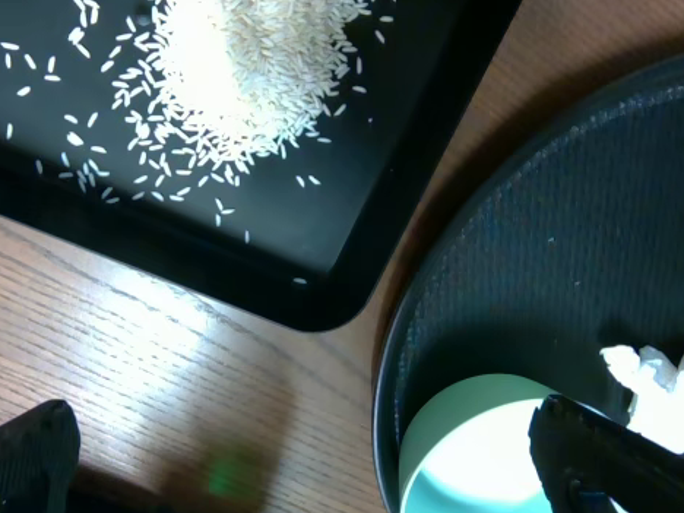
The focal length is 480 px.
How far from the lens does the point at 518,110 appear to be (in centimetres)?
23.5

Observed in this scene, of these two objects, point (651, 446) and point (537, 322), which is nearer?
point (651, 446)

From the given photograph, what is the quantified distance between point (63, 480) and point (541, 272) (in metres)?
0.234

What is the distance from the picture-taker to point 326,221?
23.4 cm

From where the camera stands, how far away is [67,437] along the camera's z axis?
89 mm

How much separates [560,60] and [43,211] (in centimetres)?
24.5

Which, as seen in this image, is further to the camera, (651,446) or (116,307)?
(116,307)

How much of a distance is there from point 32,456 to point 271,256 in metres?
0.162

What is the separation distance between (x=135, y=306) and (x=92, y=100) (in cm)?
10.0

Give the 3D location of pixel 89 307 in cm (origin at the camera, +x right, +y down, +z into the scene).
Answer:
(-12.8, 2.6, 23.0)

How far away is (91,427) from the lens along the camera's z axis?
248 mm

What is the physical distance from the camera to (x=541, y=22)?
22.5 cm

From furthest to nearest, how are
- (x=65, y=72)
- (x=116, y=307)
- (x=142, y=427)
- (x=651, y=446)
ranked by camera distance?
(x=142, y=427) → (x=116, y=307) → (x=65, y=72) → (x=651, y=446)

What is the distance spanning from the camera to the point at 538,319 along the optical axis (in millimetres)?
264

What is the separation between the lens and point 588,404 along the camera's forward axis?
284 millimetres

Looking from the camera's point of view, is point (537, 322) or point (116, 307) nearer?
point (116, 307)

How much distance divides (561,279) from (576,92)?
0.310 ft

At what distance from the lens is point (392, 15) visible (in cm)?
21.1

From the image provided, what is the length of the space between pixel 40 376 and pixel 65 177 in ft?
0.354

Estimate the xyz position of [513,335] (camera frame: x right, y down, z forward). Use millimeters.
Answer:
(92, 43, 265)

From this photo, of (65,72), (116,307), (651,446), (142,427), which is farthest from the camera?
(142,427)

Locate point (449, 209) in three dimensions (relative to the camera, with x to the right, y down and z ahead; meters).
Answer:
(0.053, -0.024, 0.243)

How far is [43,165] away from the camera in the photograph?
0.205 metres
